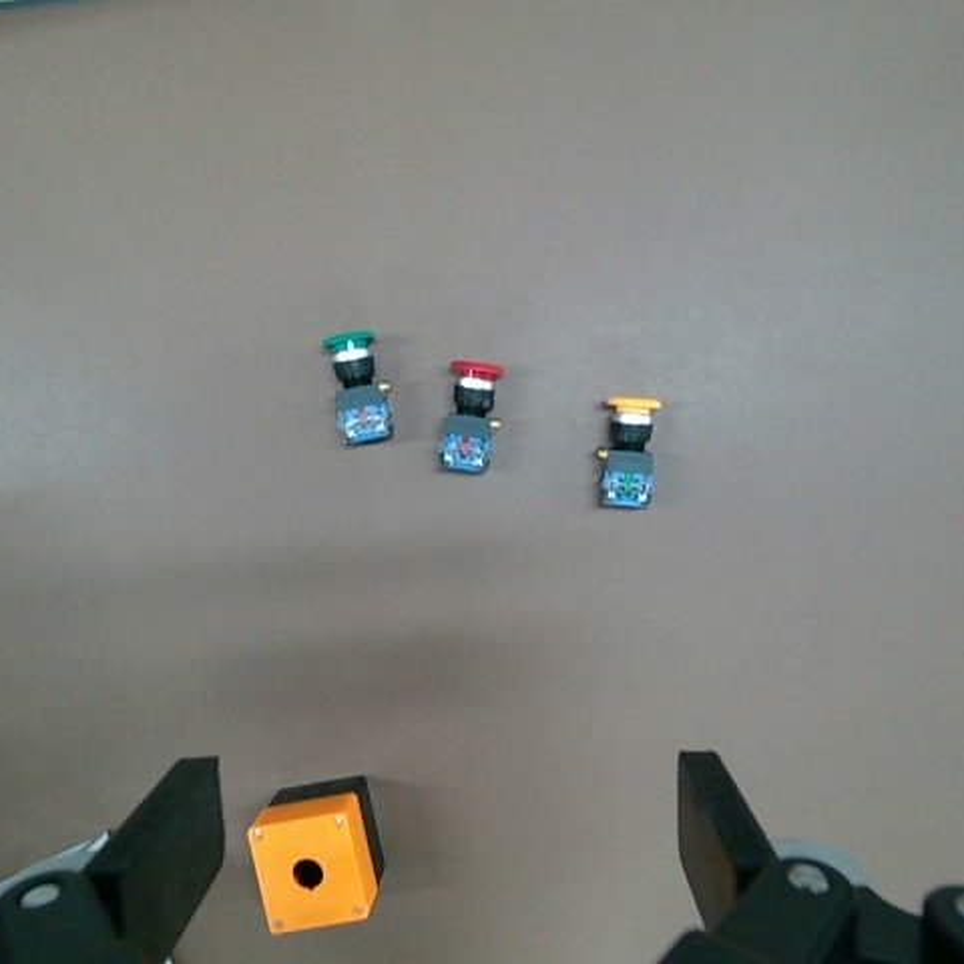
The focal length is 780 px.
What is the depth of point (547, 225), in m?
0.564
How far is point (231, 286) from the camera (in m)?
0.579
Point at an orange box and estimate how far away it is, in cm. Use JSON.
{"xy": [316, 842], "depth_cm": 53.7}
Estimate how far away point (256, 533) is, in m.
0.590
